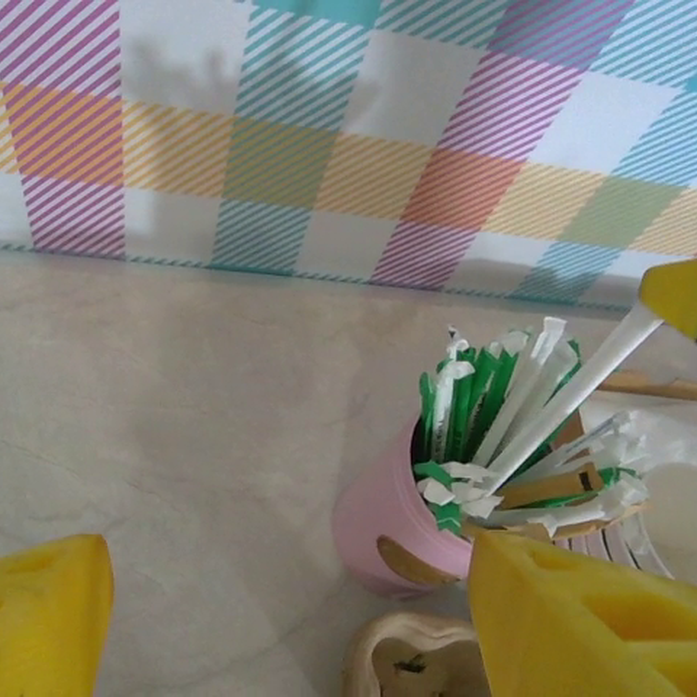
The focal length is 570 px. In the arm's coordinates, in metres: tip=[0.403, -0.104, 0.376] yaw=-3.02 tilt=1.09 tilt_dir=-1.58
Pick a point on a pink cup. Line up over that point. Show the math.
Pink cup: pixel (386, 524)
Where the gripper would land: below the image
Offset right in the image ≈ 0.125 m
Offset up in the image ≈ 0.097 m
Image right, in the arm's axes = (cos(yaw), sin(yaw)) = (cos(-3.02), sin(-3.02)) = (-0.993, -0.121)
Image up, in the arm's axes = (-sin(yaw), cos(yaw)) = (0.121, -0.993)
Move = offset right · image right + offset up · image up = 0.125 · (-0.993, -0.121) + 0.097 · (0.121, -0.993) = (-0.112, -0.111) m
New position = tip + move = (0.403, -0.104) + (-0.112, -0.111) = (0.291, -0.215) m
Length of the move = √((-0.112)² + (-0.111)²) = 0.158 m
Lined up to begin with (within 0.02 m)? 0.158 ≥ 0.02, so no
